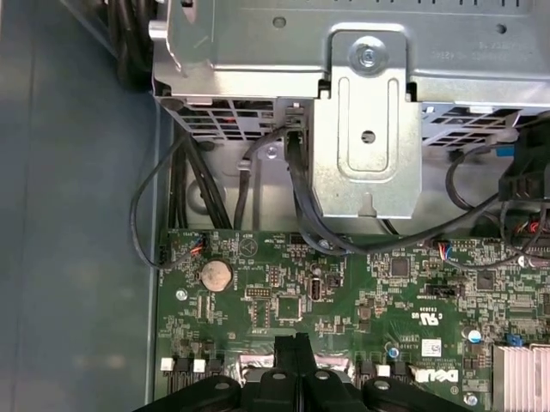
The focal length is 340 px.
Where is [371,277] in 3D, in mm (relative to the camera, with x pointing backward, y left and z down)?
(-229, -66, 46)

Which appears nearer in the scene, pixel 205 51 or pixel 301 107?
pixel 205 51

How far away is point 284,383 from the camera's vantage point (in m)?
0.10

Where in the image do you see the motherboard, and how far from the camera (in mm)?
[343,300], 228 mm

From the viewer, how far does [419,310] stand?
228 millimetres

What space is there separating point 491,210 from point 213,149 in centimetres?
19.7

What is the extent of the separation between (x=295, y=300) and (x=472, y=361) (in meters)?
0.12

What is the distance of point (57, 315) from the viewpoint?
0.420ft

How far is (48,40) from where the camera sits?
120 millimetres

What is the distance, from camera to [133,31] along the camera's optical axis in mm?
139

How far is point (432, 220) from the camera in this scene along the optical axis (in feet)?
0.80

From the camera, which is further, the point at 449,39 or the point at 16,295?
the point at 449,39

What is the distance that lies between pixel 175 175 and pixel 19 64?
14.1 cm

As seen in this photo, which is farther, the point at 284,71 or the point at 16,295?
the point at 284,71

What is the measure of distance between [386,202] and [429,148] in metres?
0.12

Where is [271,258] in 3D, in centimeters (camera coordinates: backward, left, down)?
(-23.0, 0.1, 3.3)

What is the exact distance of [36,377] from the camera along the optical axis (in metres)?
0.12

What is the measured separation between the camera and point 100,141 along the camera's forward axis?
15.6 centimetres
